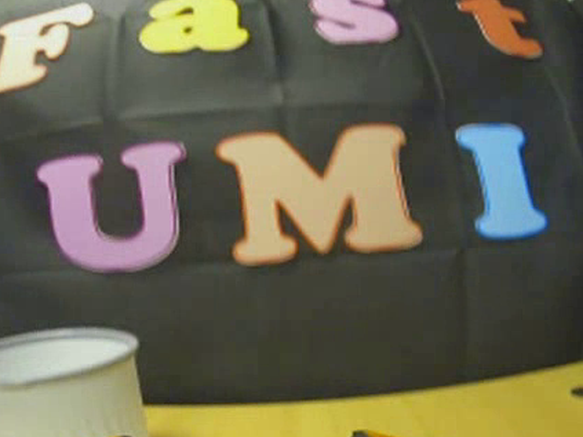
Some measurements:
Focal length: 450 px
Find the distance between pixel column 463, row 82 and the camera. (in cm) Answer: 67.7
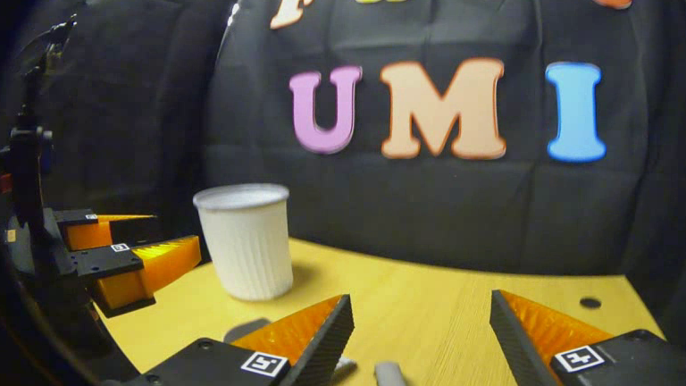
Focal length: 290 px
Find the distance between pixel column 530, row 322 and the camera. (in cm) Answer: 8.8
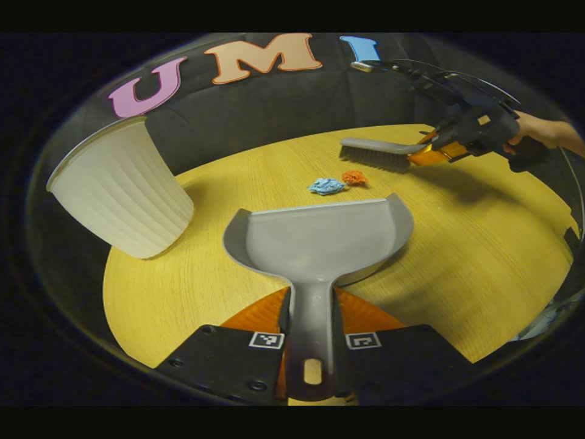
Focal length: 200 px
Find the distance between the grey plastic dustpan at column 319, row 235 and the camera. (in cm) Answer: 19.7
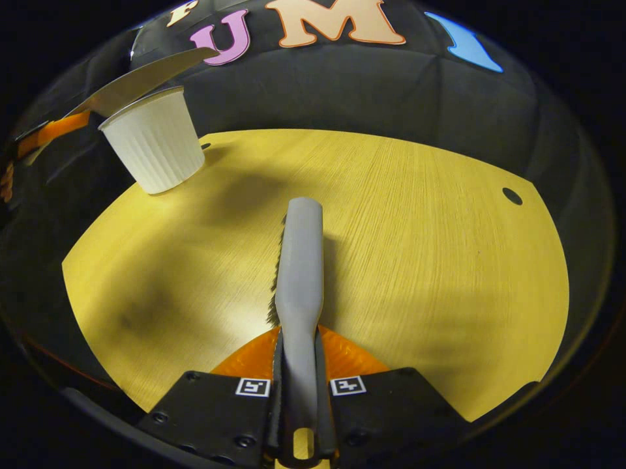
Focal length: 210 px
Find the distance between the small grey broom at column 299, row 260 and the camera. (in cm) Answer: 12.3
